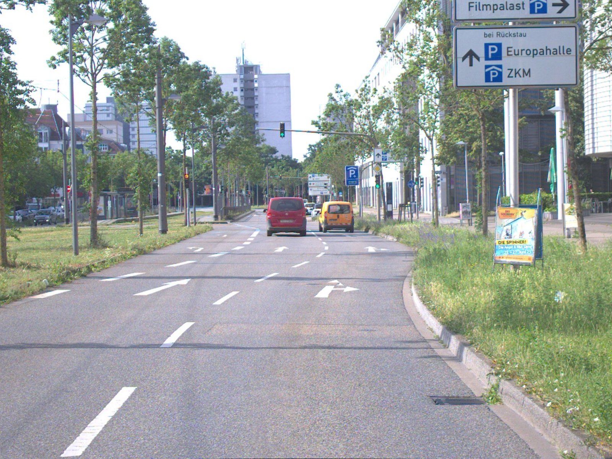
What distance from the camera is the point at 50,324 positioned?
53.3 feet

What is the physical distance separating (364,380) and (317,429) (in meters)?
2.57

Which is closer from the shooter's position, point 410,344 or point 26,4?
point 410,344

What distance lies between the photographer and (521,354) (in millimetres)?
11324

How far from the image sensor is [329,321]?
55.8 ft

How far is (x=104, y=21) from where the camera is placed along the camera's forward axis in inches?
1304

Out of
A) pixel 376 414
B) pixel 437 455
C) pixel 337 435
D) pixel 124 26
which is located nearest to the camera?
pixel 437 455

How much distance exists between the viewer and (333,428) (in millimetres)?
8963

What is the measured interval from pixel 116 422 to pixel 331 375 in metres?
3.07

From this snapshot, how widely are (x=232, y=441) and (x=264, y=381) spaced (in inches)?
110

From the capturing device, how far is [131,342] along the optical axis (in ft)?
46.6

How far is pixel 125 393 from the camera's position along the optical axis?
417 inches

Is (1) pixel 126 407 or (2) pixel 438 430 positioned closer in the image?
(2) pixel 438 430

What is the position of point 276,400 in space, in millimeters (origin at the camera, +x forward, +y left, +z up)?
(10176, 229, -1321)

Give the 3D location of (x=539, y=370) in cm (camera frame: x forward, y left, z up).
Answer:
(1021, -182, -109)

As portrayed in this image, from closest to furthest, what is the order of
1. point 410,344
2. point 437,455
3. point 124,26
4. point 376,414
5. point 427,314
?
point 437,455
point 376,414
point 410,344
point 427,314
point 124,26

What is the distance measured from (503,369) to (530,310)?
4499 mm

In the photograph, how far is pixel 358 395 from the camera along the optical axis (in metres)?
10.5

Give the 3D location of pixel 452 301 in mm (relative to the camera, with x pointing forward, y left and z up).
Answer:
(16717, -1867, -906)

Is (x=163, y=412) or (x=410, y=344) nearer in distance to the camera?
(x=163, y=412)

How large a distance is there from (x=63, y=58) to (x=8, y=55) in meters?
12.6

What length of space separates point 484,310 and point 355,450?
717 cm

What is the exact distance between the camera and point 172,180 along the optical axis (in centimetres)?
5845
